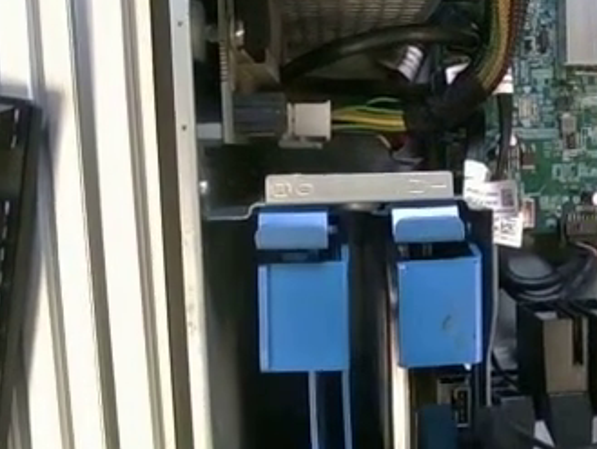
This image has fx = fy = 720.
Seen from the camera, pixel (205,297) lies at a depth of 162 mm.
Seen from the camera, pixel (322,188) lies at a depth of 171 mm.
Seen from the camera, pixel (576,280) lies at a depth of 294 mm.
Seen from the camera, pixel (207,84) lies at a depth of 178 mm.
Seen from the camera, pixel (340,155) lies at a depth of 237 mm.
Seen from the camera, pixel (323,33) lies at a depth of 265 mm.
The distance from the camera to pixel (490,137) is 254 mm.
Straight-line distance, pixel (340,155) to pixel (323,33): 56 mm.
